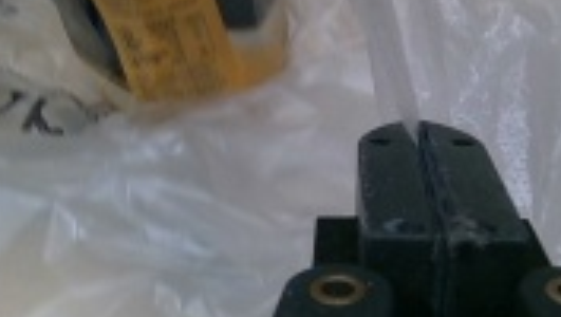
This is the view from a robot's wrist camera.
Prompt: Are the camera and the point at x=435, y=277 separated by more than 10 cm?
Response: No.

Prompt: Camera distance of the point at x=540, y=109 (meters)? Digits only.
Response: 0.202

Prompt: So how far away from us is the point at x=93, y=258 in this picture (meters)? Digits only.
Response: 0.199

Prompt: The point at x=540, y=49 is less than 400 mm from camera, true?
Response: Yes.

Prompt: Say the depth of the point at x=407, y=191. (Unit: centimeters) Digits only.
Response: 8.9

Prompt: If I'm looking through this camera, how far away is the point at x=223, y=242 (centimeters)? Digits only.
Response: 19.8

